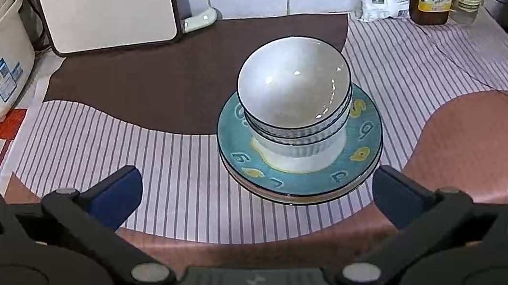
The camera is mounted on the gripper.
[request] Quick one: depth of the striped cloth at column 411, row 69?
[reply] 56.0 cm
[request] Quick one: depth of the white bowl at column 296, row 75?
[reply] 38.7 cm
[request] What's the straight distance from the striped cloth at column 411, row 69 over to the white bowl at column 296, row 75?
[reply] 27.9 cm
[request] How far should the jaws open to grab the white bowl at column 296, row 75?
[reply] 11.7 cm
